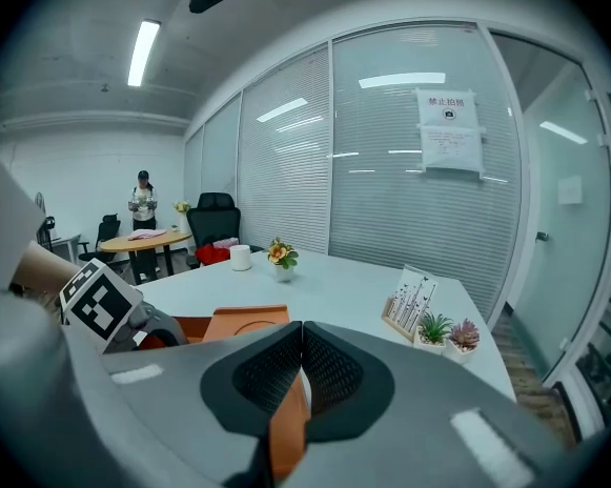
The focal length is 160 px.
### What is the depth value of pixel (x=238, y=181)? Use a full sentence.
The camera sees pixel (x=238, y=181) at a depth of 1.483 meters.

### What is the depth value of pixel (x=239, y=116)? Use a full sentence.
The camera sees pixel (x=239, y=116) at a depth of 1.321 meters.

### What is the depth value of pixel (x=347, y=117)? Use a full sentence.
The camera sees pixel (x=347, y=117) at a depth of 0.794 meters.

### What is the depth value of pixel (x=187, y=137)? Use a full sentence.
The camera sees pixel (x=187, y=137) at a depth of 2.211 meters.

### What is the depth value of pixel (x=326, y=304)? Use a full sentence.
The camera sees pixel (x=326, y=304) at a depth of 0.410 meters.

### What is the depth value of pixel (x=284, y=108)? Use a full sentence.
The camera sees pixel (x=284, y=108) at a depth of 1.026 meters.

